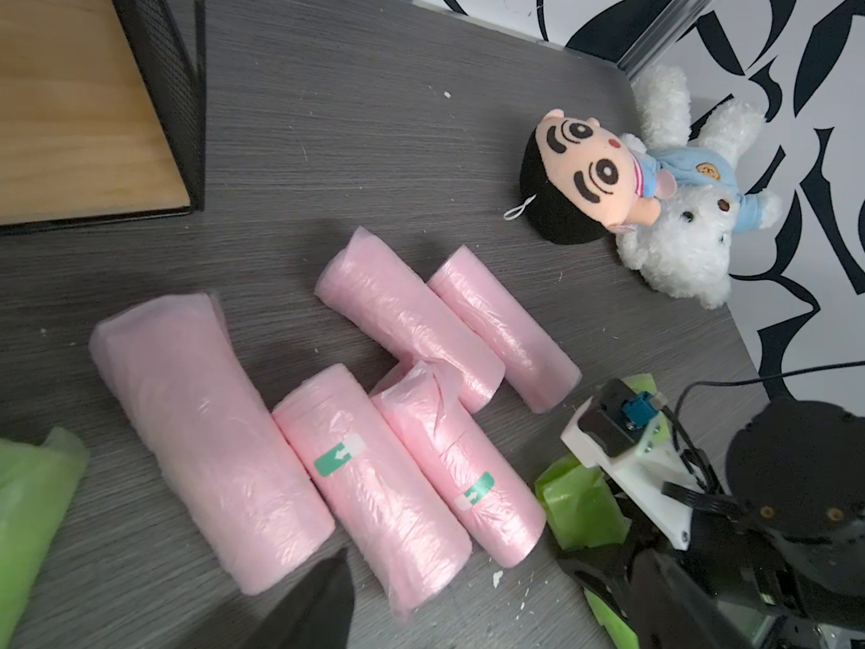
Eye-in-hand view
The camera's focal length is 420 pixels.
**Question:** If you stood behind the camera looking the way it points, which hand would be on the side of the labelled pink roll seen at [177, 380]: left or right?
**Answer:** left

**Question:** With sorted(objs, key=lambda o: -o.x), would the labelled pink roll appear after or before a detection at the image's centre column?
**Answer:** after

